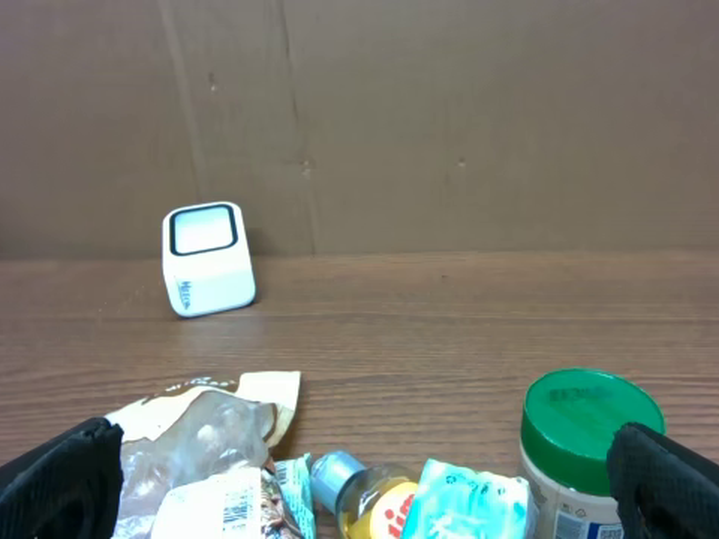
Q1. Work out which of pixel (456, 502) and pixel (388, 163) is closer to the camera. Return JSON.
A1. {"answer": "pixel (456, 502)"}

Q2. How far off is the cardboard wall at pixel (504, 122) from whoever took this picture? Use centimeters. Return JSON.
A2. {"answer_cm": 55.1}

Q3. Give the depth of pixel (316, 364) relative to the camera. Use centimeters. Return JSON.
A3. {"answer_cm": 43.4}

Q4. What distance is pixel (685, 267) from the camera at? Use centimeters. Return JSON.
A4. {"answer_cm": 53.2}

